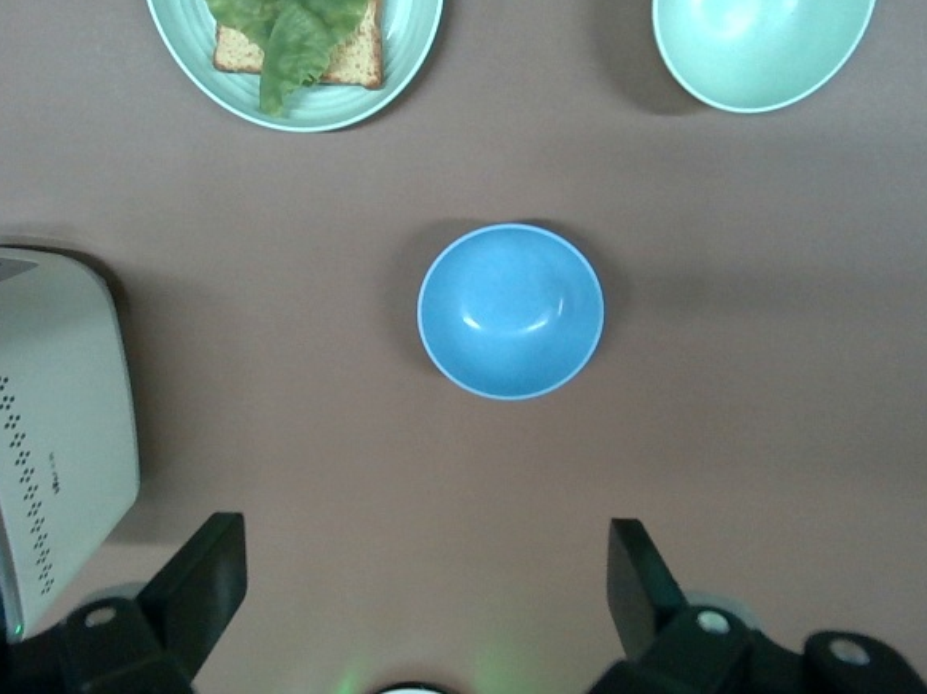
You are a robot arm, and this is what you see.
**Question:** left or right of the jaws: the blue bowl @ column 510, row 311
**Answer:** right

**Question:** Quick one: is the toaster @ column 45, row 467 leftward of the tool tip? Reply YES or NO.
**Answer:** YES

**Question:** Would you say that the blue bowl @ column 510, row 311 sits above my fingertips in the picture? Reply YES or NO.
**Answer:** YES

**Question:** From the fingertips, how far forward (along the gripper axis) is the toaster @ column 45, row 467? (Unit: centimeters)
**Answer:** around 24.5 centimeters

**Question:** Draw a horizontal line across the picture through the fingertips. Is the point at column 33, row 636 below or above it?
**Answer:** below

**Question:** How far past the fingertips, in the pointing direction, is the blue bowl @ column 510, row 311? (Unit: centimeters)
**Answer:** around 34.1 centimeters

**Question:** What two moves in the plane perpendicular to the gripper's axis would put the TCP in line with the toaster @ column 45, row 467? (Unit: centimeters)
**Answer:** 27.5 centimeters left and 6.0 centimeters down

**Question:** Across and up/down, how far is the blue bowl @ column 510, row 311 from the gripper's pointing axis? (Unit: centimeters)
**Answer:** 4.5 centimeters right and 3.9 centimeters up

